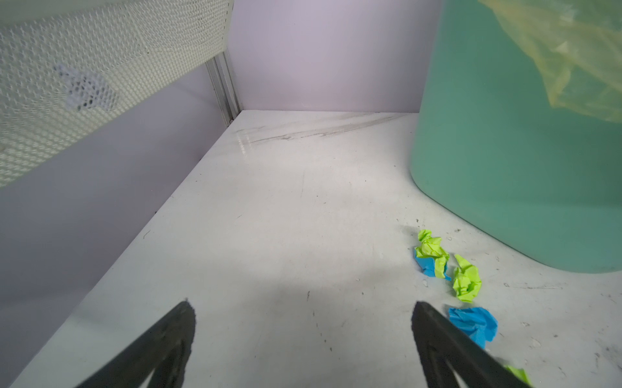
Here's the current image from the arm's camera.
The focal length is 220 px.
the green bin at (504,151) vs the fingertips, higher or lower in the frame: higher
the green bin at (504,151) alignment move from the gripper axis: 140 millimeters to the right and 43 millimeters up
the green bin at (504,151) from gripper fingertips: 169 millimeters
